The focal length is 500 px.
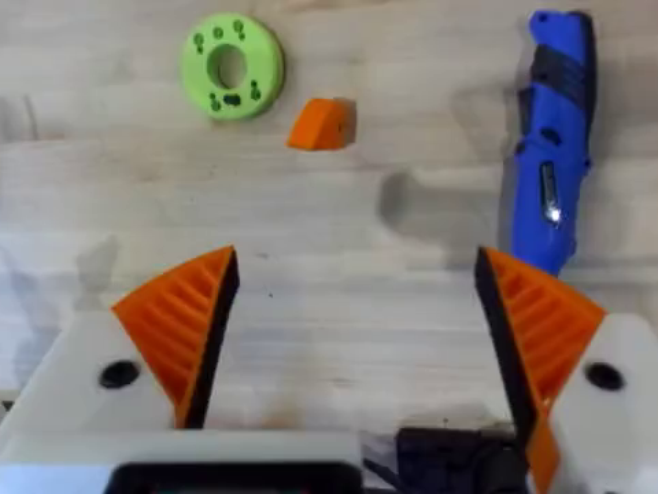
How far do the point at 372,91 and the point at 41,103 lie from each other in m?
0.329

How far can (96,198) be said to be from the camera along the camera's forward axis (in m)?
0.510

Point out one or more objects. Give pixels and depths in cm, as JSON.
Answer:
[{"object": "blue screwdriver", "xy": [553, 137], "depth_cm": 35.5}, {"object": "lime-green disc", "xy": [233, 67], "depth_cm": 44.5}]

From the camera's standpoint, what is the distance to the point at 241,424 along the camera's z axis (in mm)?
523

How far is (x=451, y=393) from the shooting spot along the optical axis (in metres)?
0.457

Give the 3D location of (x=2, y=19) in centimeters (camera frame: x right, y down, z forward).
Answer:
(-31.5, -22.0, 49.8)

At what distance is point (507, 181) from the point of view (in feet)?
1.331

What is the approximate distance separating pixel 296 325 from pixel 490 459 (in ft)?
0.686

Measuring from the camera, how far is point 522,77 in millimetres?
387

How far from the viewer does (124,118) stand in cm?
48.4

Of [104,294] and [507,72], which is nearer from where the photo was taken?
[507,72]

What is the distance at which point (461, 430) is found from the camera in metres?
0.460

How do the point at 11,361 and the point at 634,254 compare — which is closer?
the point at 634,254

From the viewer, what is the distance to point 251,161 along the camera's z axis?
460 millimetres

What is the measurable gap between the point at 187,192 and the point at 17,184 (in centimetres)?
19.2

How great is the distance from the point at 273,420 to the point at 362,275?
0.598 feet

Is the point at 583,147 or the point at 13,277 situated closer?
the point at 583,147

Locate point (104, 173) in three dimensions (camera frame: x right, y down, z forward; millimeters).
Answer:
(-219, -72, 502)
